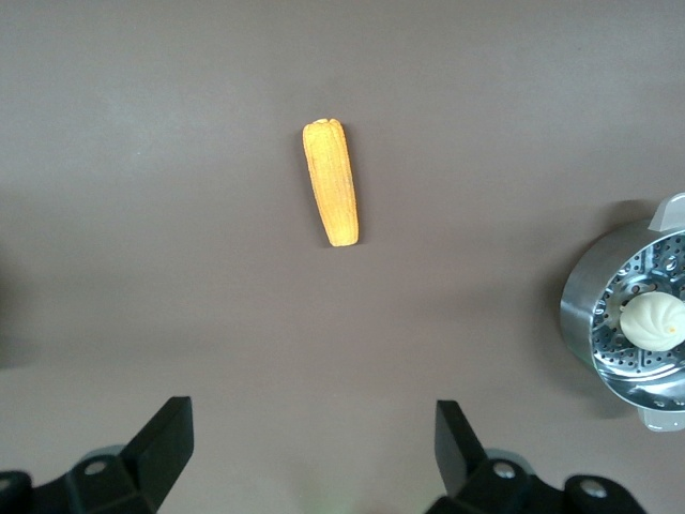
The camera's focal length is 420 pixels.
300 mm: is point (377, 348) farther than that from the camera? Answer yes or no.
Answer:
Yes
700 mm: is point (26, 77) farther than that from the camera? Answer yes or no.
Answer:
No
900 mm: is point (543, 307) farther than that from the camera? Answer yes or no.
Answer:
No
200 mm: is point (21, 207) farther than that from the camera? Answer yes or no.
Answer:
Yes
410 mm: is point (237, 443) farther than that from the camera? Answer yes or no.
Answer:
Yes
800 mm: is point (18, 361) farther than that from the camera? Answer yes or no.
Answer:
No
